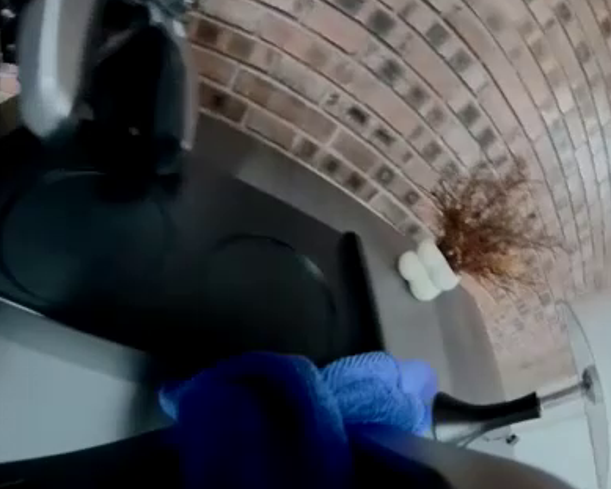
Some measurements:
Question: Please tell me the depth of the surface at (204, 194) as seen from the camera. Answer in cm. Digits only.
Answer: 14.5

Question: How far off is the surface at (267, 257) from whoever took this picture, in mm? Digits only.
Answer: 143

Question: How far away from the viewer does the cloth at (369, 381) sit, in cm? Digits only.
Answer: 9.5

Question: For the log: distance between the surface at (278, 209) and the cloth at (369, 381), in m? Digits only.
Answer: 0.129

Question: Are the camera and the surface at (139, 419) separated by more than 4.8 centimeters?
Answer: yes

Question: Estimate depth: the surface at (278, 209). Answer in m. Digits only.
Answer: 0.178

